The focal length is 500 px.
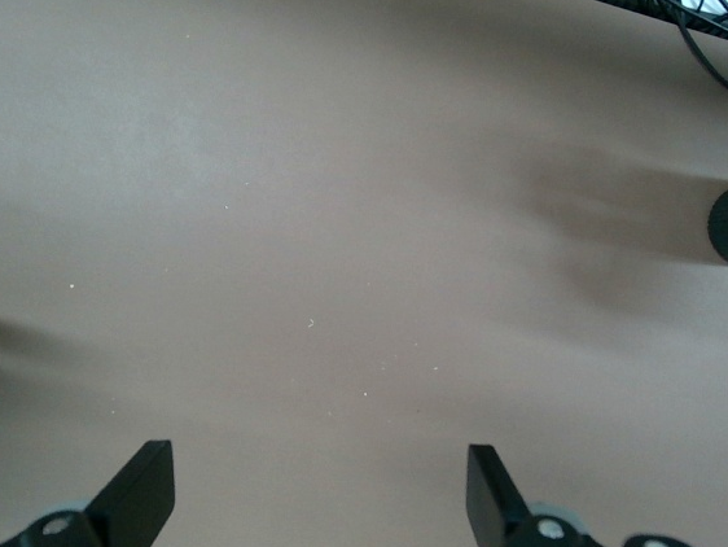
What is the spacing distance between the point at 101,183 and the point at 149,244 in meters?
0.084

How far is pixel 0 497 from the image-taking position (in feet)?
1.812

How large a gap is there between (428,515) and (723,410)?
359 millimetres

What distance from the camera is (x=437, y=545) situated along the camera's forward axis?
22.47 inches

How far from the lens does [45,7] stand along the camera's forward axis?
1.739 ft

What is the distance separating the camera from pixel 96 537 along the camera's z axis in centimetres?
10.9

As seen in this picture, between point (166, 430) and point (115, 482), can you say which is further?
point (166, 430)

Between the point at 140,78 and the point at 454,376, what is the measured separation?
0.474m

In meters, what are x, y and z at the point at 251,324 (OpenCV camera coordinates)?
(-0.124, 0.057, 0.553)

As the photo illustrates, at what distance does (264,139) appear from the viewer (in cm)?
54.4

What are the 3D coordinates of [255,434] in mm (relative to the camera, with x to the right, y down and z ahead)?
(-121, 181, 559)

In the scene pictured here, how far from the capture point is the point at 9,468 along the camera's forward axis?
0.551 metres

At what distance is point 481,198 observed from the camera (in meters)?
0.554

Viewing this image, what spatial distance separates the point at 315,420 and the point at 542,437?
0.258 metres

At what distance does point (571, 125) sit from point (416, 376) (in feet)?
1.073

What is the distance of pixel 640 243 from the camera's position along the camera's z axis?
562 millimetres

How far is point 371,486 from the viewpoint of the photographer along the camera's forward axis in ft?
1.855

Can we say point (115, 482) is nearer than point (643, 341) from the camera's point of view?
Yes

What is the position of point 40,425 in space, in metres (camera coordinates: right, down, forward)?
(-0.361, 0.170, 0.550)
